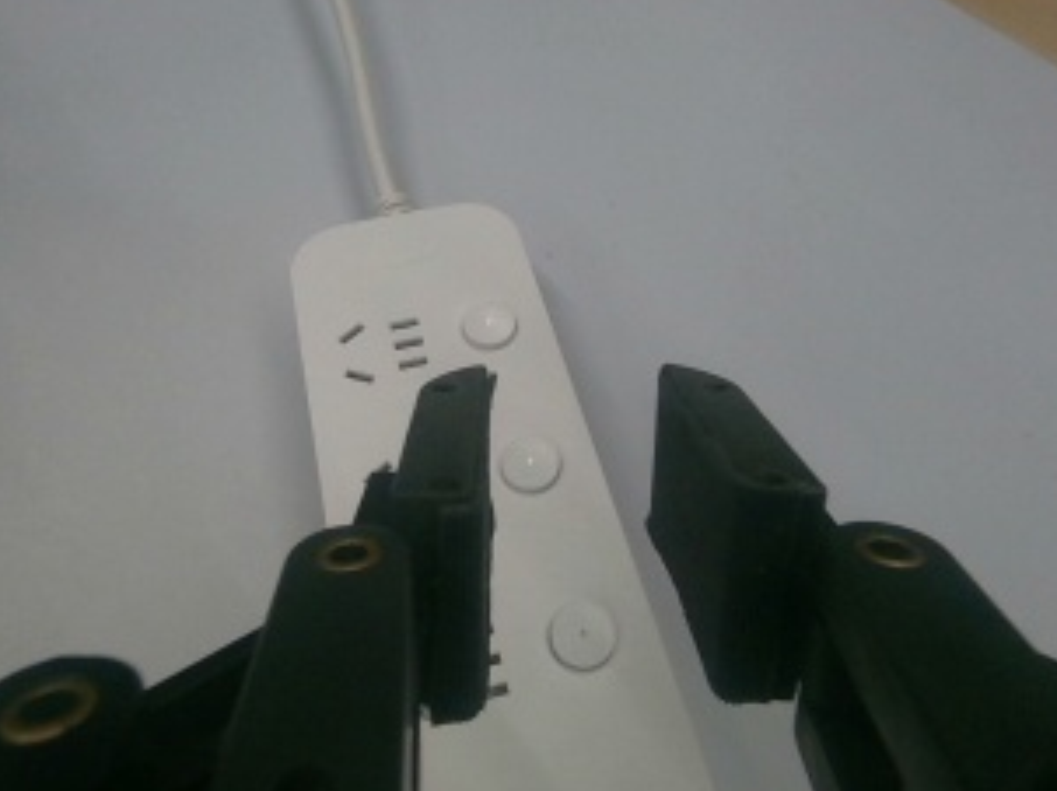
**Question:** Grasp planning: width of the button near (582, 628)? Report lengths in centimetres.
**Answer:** 1.4

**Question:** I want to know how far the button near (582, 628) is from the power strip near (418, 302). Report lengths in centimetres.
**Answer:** 9.5

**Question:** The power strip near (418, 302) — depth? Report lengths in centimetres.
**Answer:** 20.7

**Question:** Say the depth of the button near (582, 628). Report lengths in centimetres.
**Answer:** 16.2

